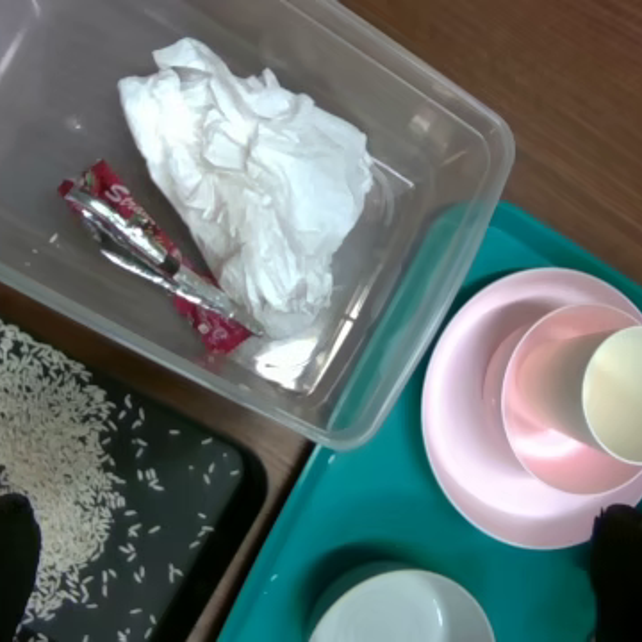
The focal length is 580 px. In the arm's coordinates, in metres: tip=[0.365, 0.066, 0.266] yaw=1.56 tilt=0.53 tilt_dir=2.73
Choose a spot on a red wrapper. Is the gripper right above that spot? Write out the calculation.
Red wrapper: at (222, 332)
Where the gripper would land: (231, 405)
Error right in the image ≈ 0.000 m
Error up in the image ≈ 0.034 m
Image right, in the arm's axes = (cos(yaw), sin(yaw)) = (cos(1.56), sin(1.56)) = (0.011, 1.000)
Image up, in the arm's axes = (-sin(yaw), cos(yaw)) = (-1.000, 0.011)
Move = error right · image right + error up · image up = 0.000 · (0.011, 1.000) + 0.034 · (-1.000, 0.011) = (-0.034, 0.000) m
Target = tip + move = (0.365, 0.066) + (-0.034, 0.000) = (0.331, 0.066) m
Distance to move = √((-0.034)² + 0.000²) = 0.034 m
Lined up (within 0.02 m)? 0.034 ≥ 0.02, so no
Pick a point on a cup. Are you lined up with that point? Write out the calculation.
Cup: at (610, 386)
Where the gripper would land: (231, 405)
Error right in the image ≈ 0.213 m
Error up in the image ≈ 0.005 m
Image right, in the arm's axes = (cos(yaw), sin(yaw)) = (cos(1.56), sin(1.56)) = (0.011, 1.000)
Image up, in the arm's axes = (-sin(yaw), cos(yaw)) = (-1.000, 0.011)
Move = error right · image right + error up · image up = 0.213 · (0.011, 1.000) + 0.005 · (-1.000, 0.011) = (-0.003, 0.213) m
Target = tip + move = (0.365, 0.066) + (-0.003, 0.213) = (0.362, 0.279) m
Distance to move = √((-0.003)² + 0.213²) = 0.213 m
Lined up (within 0.02 m)? 0.213 ≥ 0.02, so no
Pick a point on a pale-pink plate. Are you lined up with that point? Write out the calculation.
Pale-pink plate: at (532, 516)
Where the gripper would land: (231, 405)
Error right in the image ≈ 0.211 m
Error up in the image ≈ -0.090 m
Image right, in the arm's axes = (cos(yaw), sin(yaw)) = (cos(1.56), sin(1.56)) = (0.011, 1.000)
Image up, in the arm's axes = (-sin(yaw), cos(yaw)) = (-1.000, 0.011)
Move = error right · image right + error up · image up = 0.211 · (0.011, 1.000) + (-0.090) · (-1.000, 0.011) = (0.092, 0.210) m
Target = tip + move = (0.365, 0.066) + (0.092, 0.210) = (0.457, 0.276) m
Distance to move = √(0.092² + 0.210²) = 0.229 m
Lined up (within 0.02 m)? 0.229 ≥ 0.02, so no
